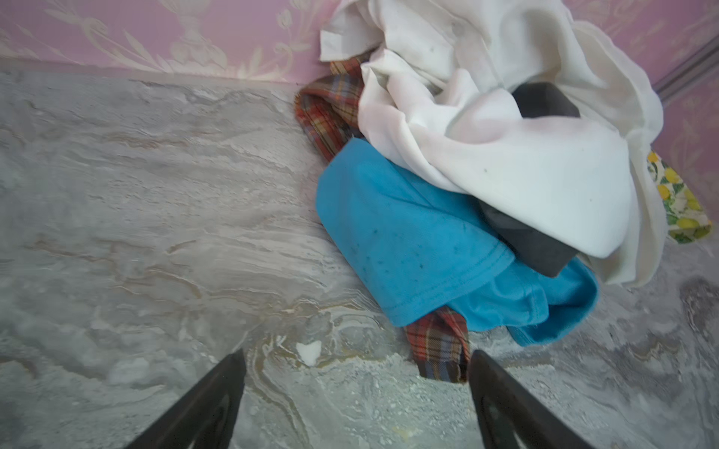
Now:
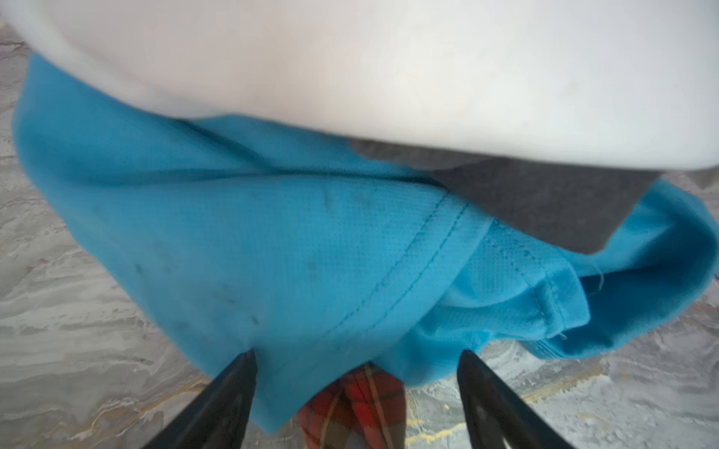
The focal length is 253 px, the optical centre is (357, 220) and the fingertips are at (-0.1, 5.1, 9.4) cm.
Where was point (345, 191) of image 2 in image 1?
[469, 226]
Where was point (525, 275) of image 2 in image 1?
[523, 287]
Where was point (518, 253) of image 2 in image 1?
[522, 276]
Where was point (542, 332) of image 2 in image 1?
[527, 319]
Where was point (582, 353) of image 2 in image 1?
[542, 341]
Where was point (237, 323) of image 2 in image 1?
[412, 265]
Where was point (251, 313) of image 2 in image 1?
[421, 262]
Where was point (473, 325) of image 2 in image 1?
[495, 309]
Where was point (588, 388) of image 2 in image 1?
[543, 369]
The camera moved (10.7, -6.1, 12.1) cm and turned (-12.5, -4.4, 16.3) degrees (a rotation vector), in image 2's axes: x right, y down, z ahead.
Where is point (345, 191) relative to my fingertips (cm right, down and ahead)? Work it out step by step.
Match in image 1: (469, 226)
Lens distortion: small
Without the rotation = (469, 226) rotated by (12.5, 4.4, -16.3) degrees = (486, 133)
Parallax in x = 486 - 345 = 141 px
Pixels from centre = 486 - 357 = 129 px
Depth = (focal length · move right - pixels from centre · move ahead) / parallax = (253 · 10.7 - 129 · 12.1) / 141 = (2707.1 - 1560.9) / 141 = 1146.2 / 141 = 8.1 cm
Right of the camera = (x - centre x) · depth / focal length = (345 - 357) · 8.1 / 253 = -0.4 cm
Down from the camera = (y - centre y) · depth / focal length = (191 - 220) · 8.1 / 253 = -0.9 cm
Offset = (right, down, depth) - fingertips = (-0.4, -0.9, 8.1) - (-0.1, 5.1, 9.4) = (-0.3, -6.0, -1.3) cm
Between the fingers? no
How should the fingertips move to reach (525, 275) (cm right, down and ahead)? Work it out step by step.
Match in image 1: (523, 287)
Lens distortion: small
Without the rotation = (523, 287) rotated by (12.5, 4.4, -16.3) degrees = (555, 180)
Parallax in y = 180 - 275 = -95 px
Pixels from centre = 180 - 220 = -40 px
Depth = (focal length · move down - pixels from centre · move ahead) / parallax = (253 · (-6.1) - (-40) · 12.1) / (-95) = (-1543.3 - (-484)) / (-95) = -1059.3 / (-95) = 11.2 cm
Right of the camera = (x - centre x) · depth / focal length = (525 - 357) · 11.2 / 253 = 7.4 cm
Down from the camera = (y - centre y) · depth / focal length = (275 - 220) · 11.2 / 253 = 2.4 cm
Offset = (right, down, depth) - fingertips = (7.4, 2.4, 11.2) - (-0.1, 5.1, 9.4) = (7.5, -2.7, 1.8) cm
Between the fingers? no
